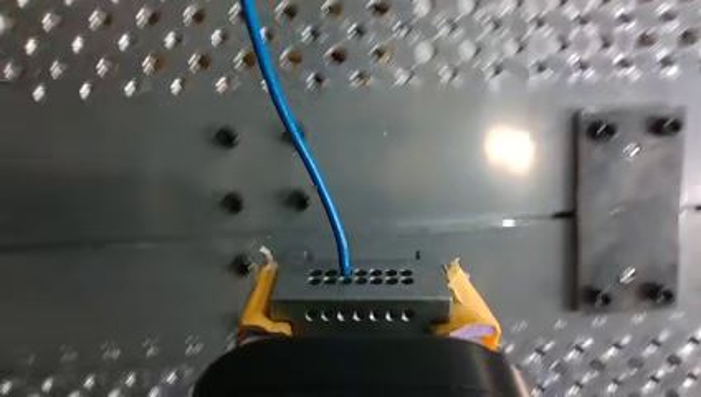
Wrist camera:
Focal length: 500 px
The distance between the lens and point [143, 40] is 21.7 cm.
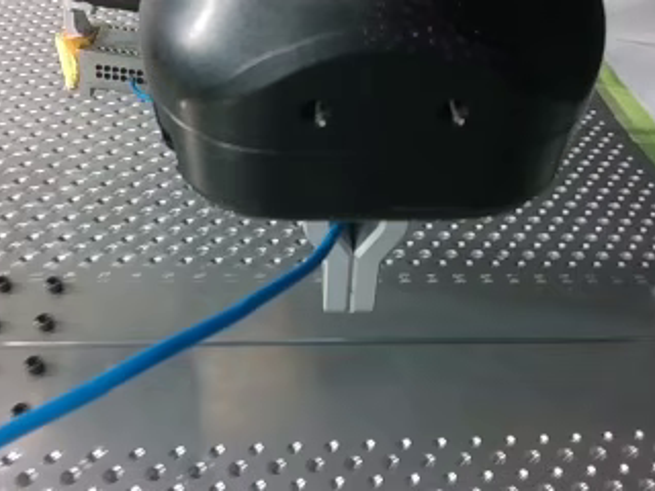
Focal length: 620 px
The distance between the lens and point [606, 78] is 71.8 cm.
